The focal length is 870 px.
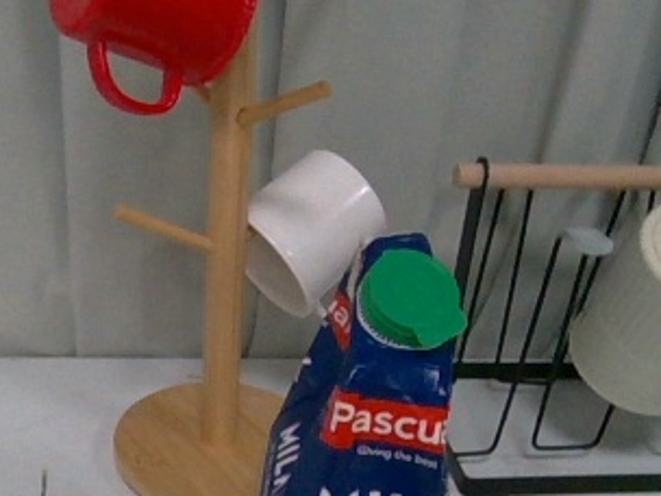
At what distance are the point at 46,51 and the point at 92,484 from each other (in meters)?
0.250

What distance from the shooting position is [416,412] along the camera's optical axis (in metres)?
0.276

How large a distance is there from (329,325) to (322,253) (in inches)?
4.86

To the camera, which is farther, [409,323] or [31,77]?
[31,77]

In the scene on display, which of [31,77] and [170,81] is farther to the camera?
[31,77]

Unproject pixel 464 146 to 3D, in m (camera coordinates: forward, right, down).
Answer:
(0.572, 0.081, -0.061)

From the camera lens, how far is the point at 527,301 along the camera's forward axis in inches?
23.96

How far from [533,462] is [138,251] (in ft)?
0.918

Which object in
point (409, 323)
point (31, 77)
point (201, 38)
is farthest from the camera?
point (31, 77)

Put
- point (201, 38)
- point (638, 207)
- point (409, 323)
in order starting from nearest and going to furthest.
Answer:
point (409, 323) < point (201, 38) < point (638, 207)

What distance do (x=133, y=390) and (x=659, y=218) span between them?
332 millimetres

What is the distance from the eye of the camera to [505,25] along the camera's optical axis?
540 millimetres

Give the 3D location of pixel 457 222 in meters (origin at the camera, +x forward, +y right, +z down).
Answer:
(0.592, 0.081, -0.015)

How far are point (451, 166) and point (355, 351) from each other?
31.3 centimetres

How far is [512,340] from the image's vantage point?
626mm

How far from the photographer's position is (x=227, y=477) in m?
0.482

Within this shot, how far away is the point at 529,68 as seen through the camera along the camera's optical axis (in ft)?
1.828

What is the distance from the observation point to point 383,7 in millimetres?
502

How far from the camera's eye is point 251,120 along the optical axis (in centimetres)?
42.1

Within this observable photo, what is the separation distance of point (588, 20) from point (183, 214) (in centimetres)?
25.6

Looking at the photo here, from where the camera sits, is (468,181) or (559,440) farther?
(559,440)

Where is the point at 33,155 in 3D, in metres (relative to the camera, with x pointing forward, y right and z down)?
(0.514, -0.178, -0.056)

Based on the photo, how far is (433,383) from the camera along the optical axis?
27.5 centimetres
